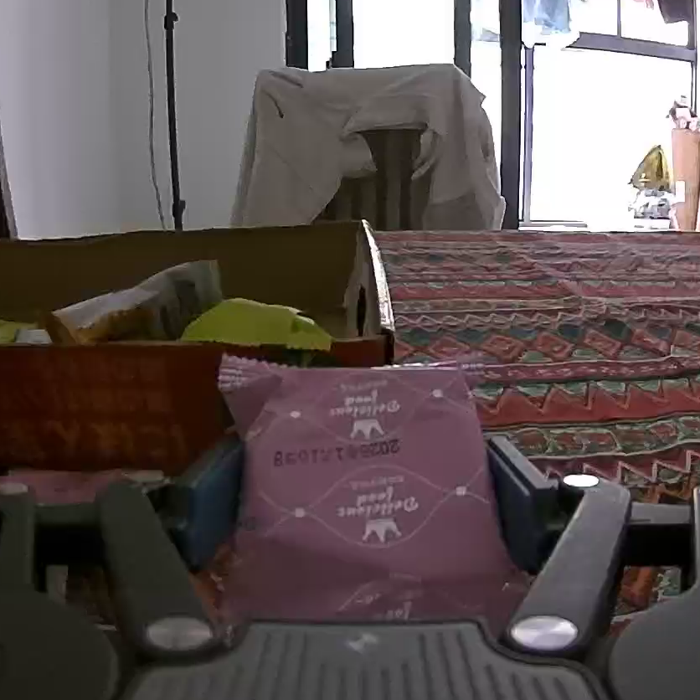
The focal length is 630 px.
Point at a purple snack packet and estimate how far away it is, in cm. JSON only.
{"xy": [369, 510], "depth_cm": 11.9}
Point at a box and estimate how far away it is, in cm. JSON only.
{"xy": [113, 404], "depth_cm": 23.9}
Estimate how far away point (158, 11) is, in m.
1.67
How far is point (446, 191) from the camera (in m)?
1.23
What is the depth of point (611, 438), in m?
0.29
